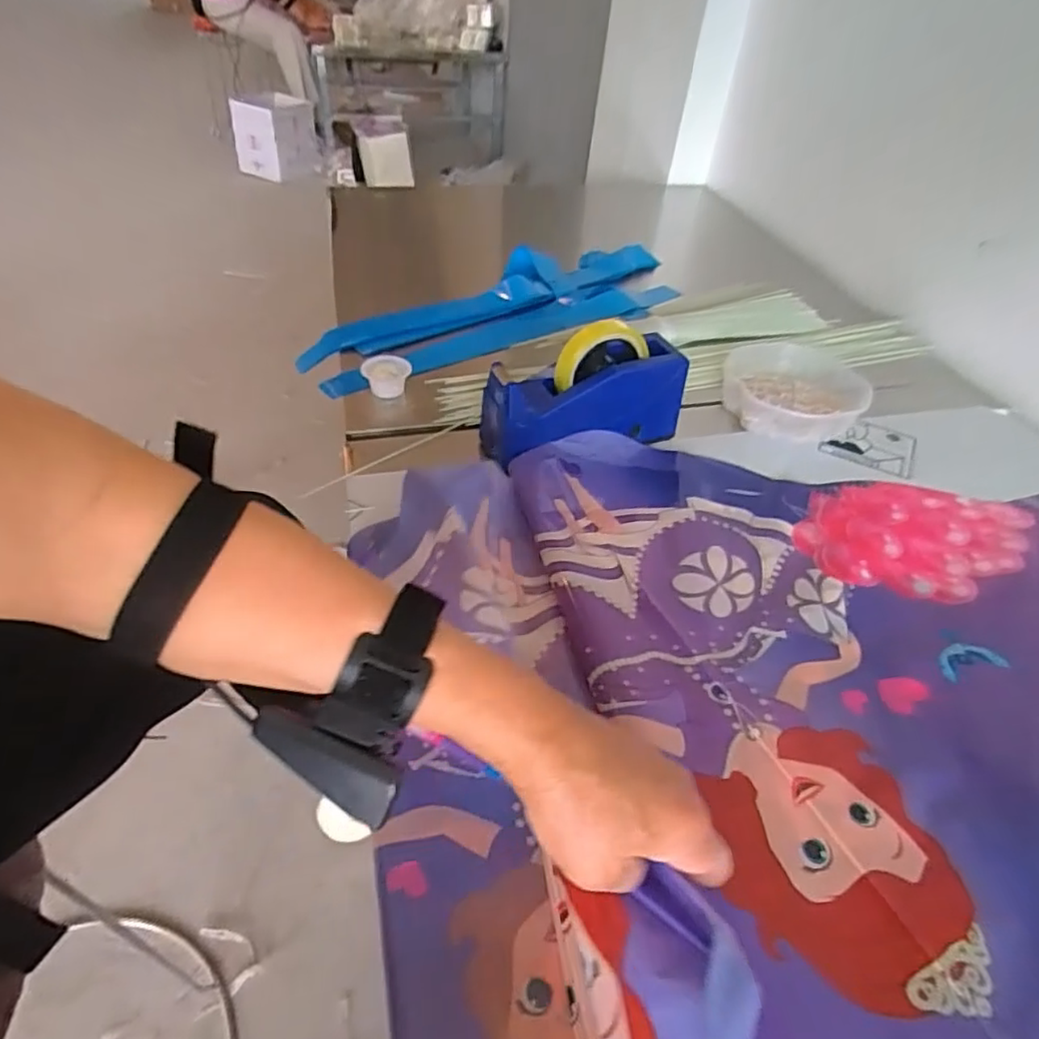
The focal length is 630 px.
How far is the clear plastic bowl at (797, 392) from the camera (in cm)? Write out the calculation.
Opposite edges: (722, 381), (870, 406)
Physical span ~ 17.5 cm
Apparent span = sqrt((870 - 722)**2 + (406 - 381)**2) = 150 px
Depth = focal length * physical span / apparent span = 630 * 17.5 / 150 = 73.5 cm
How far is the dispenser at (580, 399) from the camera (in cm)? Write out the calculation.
Opposite edges: (481, 408), (688, 373)
Physical span ~ 21.1 cm
Apparent span = sqrt((688 - 481)**2 + (408 - 373)**2) = 210 px
Depth = focal length * physical span / apparent span = 630 * 21.1 / 210 = 63.3 cm
